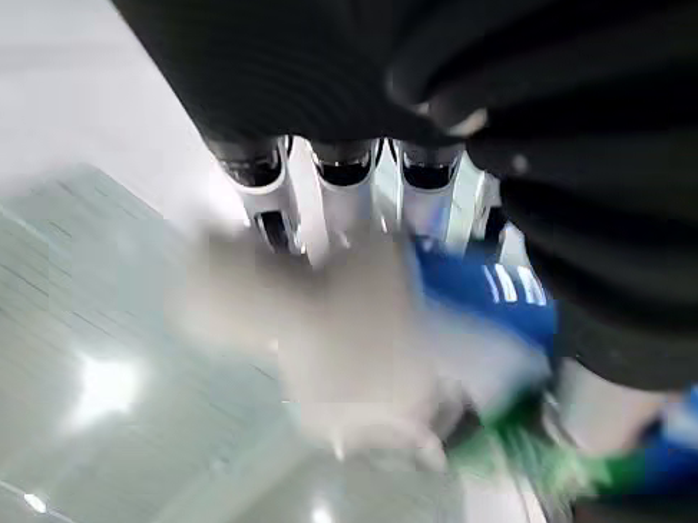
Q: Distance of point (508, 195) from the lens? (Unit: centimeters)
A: 7.9
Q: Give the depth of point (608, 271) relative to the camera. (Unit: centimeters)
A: 6.8
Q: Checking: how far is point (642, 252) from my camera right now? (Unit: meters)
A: 0.060
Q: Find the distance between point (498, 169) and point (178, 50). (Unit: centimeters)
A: 6.0
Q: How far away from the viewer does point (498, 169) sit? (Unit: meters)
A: 0.073
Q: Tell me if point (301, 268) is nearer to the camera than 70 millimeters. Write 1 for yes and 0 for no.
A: 0
